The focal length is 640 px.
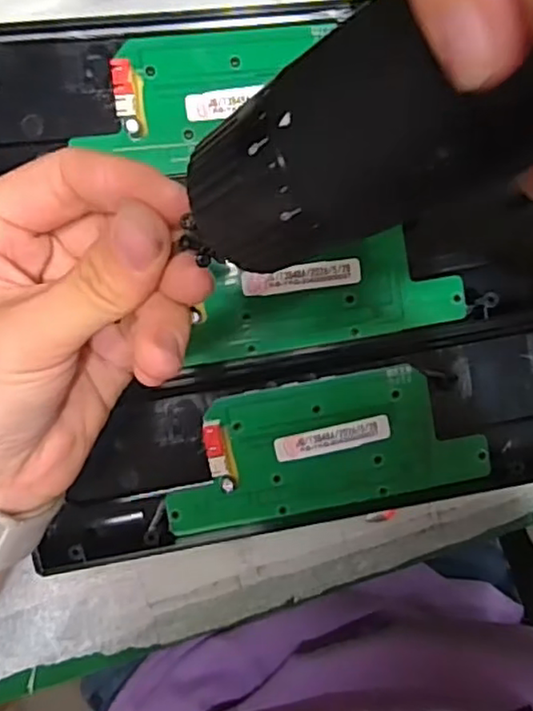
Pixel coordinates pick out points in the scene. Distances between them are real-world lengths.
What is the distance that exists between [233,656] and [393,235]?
0.270 m

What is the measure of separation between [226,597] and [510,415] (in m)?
0.151

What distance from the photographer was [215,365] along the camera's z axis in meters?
0.269

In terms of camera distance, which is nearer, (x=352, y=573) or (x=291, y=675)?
(x=352, y=573)

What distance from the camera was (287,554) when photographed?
0.283m

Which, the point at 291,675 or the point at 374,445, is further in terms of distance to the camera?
the point at 291,675

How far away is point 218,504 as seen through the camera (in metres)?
0.269

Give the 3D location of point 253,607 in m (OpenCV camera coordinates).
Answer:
(-0.006, 0.115, 0.286)

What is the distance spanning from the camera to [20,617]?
0.926ft

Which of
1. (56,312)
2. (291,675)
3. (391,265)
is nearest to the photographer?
(56,312)

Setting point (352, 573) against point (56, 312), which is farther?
point (352, 573)

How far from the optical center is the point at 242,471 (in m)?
0.267

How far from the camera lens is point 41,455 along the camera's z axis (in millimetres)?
200

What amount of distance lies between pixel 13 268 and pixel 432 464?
179mm

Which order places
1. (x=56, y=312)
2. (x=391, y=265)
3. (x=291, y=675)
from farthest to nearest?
(x=291, y=675) → (x=391, y=265) → (x=56, y=312)

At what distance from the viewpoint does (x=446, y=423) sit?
0.885ft

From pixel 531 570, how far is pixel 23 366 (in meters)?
0.423

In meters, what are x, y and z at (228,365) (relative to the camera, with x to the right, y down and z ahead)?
(-0.016, 0.004, 0.268)

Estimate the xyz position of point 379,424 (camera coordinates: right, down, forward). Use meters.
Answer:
(0.048, 0.030, 0.268)

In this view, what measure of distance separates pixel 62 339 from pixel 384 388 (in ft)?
0.457

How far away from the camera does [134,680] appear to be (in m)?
0.429

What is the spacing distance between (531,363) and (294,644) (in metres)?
0.218

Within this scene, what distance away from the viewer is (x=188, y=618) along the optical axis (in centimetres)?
28.6
